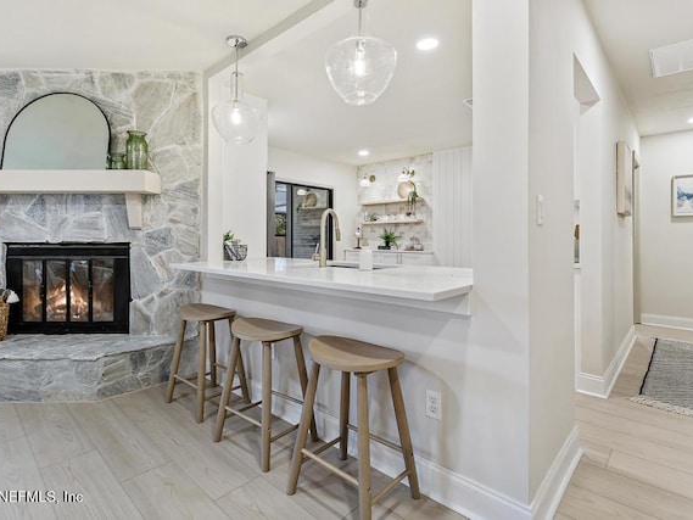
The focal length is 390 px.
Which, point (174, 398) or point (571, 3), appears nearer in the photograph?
point (571, 3)

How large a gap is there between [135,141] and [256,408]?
2.17 m

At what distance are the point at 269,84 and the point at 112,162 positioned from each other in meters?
1.39

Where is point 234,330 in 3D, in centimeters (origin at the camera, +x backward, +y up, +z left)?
(-209, -38, 61)

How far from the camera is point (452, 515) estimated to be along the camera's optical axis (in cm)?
159

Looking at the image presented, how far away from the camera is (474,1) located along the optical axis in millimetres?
1566

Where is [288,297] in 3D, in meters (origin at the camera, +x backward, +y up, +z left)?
(-2.32, -0.23, 0.35)

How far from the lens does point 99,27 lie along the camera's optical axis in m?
2.41

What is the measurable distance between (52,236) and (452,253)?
15.9 feet

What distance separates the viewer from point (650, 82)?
11.1 feet

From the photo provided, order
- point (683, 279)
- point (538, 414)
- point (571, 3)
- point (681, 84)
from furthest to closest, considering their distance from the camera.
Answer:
point (683, 279) → point (681, 84) → point (571, 3) → point (538, 414)

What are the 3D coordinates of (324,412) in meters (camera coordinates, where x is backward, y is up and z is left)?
(-2.16, -0.85, 0.12)

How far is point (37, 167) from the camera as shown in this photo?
2.90 meters

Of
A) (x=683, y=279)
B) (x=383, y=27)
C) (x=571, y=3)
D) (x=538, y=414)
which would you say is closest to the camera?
(x=538, y=414)

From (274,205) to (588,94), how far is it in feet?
12.1

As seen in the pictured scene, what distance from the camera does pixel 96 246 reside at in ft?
10.1

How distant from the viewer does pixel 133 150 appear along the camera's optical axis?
2.90m

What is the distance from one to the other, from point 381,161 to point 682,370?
467cm

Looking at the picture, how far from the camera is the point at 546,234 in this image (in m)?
1.65

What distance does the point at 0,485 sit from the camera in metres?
1.70

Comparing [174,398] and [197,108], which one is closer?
[174,398]

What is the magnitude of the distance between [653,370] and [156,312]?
4213 mm

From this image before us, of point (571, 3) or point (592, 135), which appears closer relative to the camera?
point (571, 3)
